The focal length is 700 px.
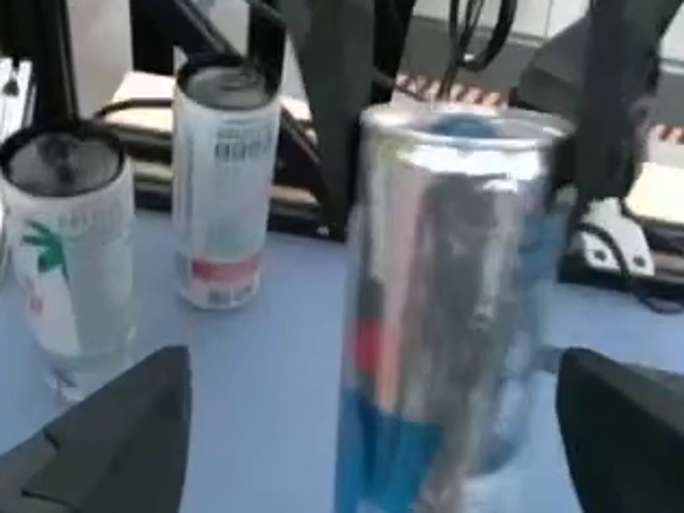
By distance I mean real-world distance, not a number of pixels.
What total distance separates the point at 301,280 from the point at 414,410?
0.31 meters

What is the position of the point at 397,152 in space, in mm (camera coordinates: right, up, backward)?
(13, 24, -164)

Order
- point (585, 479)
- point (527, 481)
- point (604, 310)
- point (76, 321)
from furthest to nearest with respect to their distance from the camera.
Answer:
point (604, 310)
point (527, 481)
point (76, 321)
point (585, 479)

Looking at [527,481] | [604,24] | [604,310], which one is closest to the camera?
[604,24]

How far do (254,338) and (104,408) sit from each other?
36.8 centimetres

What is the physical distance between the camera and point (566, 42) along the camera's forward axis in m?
0.47

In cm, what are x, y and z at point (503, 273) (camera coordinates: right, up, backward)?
(3.8, -0.4, -16.8)

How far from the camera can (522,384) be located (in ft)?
0.61

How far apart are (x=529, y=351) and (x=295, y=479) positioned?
0.758ft

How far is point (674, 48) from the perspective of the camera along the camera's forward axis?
94.14 inches

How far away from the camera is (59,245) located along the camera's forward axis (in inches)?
11.95

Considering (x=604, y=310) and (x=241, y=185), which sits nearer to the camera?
(x=241, y=185)

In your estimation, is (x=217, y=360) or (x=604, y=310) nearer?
(x=217, y=360)

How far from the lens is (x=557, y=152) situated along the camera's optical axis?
6.49 inches

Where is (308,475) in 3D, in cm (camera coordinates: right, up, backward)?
(-1.9, -11.9, -38.4)

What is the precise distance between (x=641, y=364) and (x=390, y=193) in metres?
0.38

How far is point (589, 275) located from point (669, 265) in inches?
2.71

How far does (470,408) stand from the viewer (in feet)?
0.59

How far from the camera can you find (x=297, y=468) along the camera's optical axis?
38.5cm

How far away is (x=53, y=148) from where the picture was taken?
30.6 cm

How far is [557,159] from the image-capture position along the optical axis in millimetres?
165

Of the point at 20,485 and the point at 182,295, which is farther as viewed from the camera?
the point at 182,295

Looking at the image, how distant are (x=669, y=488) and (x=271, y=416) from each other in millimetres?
343
